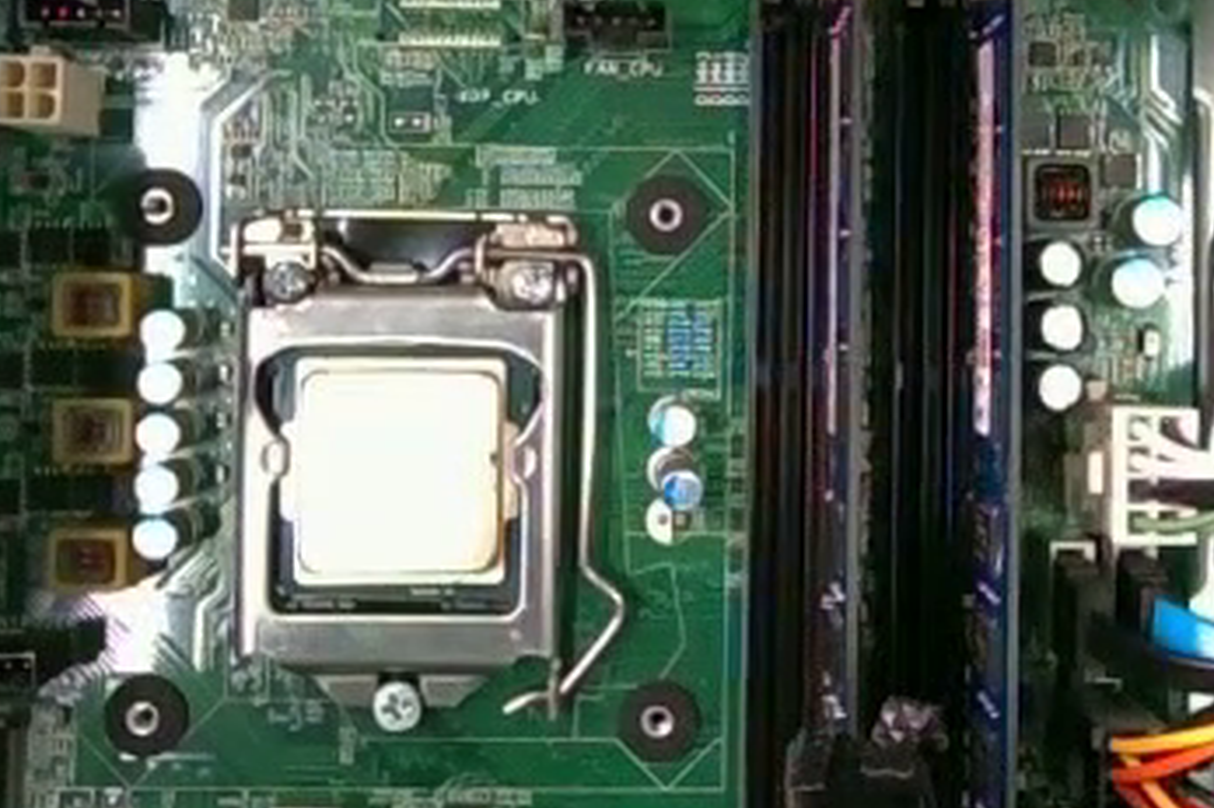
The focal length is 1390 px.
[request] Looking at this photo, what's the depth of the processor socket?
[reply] 19.9 cm.
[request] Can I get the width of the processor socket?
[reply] 4.9 cm.
